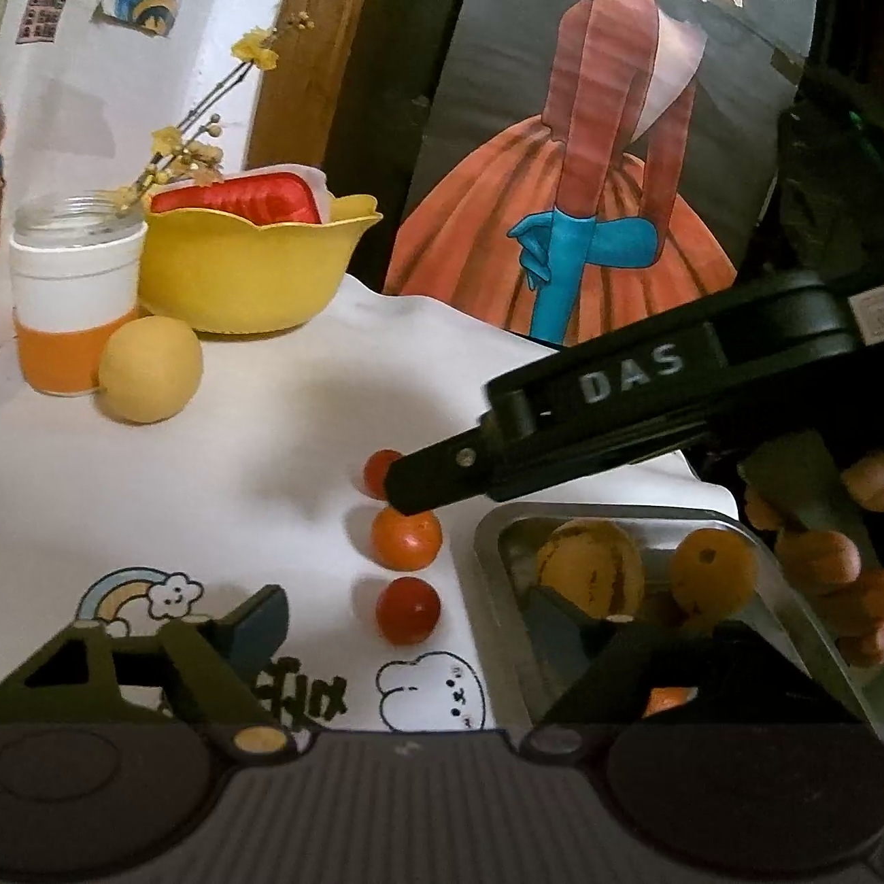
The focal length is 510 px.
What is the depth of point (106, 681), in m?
0.067
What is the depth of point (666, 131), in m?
0.571
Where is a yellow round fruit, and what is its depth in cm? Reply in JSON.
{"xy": [591, 559], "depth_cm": 19.0}
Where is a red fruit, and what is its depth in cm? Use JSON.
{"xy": [409, 606], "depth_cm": 17.7}
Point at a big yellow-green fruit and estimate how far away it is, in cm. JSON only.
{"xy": [152, 360], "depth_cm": 22.5}
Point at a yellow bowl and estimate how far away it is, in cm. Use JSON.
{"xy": [217, 271], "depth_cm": 28.0}
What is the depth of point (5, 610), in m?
0.138
